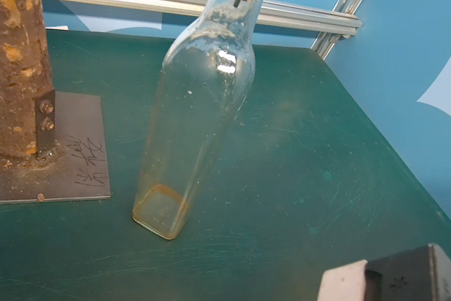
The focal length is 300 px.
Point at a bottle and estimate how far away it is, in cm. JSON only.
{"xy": [208, 66], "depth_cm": 17.9}
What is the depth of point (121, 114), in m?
0.38
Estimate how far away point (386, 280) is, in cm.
10.1
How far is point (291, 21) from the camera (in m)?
0.58
